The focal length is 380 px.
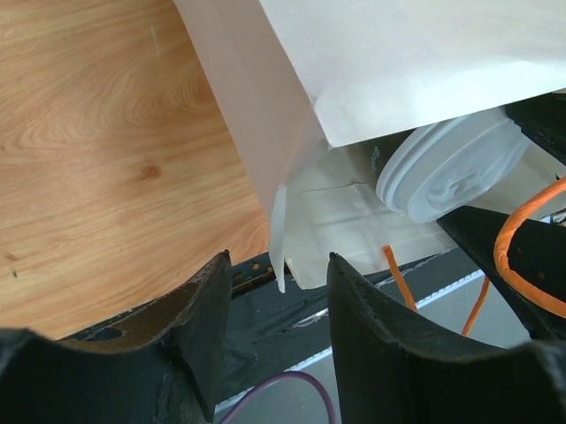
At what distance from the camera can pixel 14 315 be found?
322 millimetres

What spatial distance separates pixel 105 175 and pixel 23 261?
0.323 ft

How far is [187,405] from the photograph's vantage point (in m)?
0.07

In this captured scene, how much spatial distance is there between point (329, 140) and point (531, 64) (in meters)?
0.07

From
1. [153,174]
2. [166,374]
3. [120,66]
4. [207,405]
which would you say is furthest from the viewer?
[153,174]

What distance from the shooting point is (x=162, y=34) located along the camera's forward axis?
0.985 feet

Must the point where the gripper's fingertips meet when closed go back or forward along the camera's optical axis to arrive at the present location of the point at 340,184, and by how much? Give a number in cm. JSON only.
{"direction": "forward", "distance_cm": 7.3}

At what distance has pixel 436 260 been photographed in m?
0.48

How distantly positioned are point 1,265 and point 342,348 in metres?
0.32

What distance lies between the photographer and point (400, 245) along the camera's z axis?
0.720 ft

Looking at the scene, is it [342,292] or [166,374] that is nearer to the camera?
[166,374]

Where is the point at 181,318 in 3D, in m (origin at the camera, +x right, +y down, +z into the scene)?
(-0.022, 0.023, 0.083)

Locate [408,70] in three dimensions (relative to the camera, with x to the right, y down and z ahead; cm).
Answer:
(3.6, -4.1, 11.0)

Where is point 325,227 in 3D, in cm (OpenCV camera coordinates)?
(2.4, 0.9, 21.2)

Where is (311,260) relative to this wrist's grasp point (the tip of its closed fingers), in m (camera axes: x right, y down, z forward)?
(0.017, 0.007, 0.055)

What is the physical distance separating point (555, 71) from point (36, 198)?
33.8cm

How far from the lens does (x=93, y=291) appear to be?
1.115ft

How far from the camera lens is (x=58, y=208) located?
0.31 m

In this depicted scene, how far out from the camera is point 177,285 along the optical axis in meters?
0.37

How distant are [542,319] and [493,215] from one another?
61 mm

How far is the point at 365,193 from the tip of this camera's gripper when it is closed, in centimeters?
9.3

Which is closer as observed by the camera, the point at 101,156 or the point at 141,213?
the point at 101,156

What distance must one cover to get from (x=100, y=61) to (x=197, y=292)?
0.26 m

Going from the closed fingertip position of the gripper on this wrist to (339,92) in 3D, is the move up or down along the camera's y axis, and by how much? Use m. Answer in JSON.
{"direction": "up", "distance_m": 0.052}

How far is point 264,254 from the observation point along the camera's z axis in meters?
0.41

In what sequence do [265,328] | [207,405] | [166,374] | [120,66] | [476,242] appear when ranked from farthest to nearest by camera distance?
[265,328] → [120,66] → [476,242] → [207,405] → [166,374]

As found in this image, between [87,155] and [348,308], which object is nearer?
[348,308]
